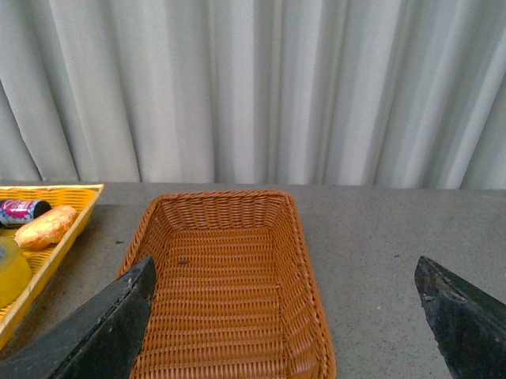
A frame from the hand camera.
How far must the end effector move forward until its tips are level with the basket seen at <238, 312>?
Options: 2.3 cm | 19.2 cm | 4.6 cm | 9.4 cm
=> 19.2 cm
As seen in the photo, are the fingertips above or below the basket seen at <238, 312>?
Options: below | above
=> above
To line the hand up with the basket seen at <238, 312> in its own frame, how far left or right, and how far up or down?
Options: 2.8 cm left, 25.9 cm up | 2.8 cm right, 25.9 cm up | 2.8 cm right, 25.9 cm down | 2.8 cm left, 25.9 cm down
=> 2.8 cm left, 25.9 cm down
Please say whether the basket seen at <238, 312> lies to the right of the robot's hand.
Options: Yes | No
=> No
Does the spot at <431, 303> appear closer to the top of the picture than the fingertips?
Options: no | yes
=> no
